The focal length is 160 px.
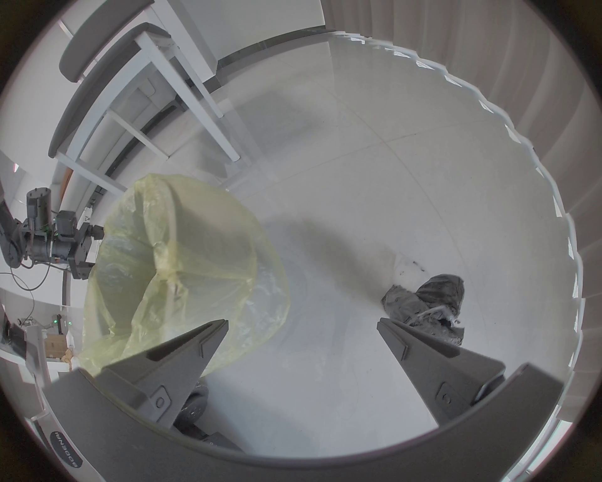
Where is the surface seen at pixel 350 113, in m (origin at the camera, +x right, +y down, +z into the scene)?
(0.153, -0.393, 0.408)

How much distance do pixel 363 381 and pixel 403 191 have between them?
390 millimetres

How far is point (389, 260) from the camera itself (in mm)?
282

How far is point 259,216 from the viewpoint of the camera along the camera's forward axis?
0.372 m

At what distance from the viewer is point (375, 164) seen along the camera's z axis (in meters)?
0.342

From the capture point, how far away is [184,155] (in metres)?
0.562

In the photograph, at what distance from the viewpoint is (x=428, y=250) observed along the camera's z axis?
0.267 m

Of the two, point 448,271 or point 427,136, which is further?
point 427,136

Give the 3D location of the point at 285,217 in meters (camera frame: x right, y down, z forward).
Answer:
(-0.032, -0.054, 0.356)

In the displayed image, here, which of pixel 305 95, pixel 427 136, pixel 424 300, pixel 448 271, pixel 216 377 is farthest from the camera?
pixel 305 95

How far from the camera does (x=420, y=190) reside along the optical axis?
30.1 centimetres

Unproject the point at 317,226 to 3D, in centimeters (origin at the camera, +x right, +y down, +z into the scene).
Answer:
(3.6, -3.2, 33.3)

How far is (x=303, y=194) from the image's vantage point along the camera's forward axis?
36.1 centimetres

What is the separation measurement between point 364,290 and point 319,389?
21.2cm

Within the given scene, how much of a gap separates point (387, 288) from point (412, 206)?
178 mm

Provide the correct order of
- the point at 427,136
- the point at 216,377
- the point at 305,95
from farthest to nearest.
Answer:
the point at 305,95, the point at 427,136, the point at 216,377

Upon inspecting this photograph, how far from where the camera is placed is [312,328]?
0.281 m

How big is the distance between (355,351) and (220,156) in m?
0.654

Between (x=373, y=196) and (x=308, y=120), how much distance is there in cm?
33.1

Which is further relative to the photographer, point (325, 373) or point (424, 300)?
point (325, 373)

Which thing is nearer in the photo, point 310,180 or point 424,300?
point 424,300

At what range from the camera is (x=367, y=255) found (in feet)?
0.967

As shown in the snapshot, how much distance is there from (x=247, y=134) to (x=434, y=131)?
0.593m
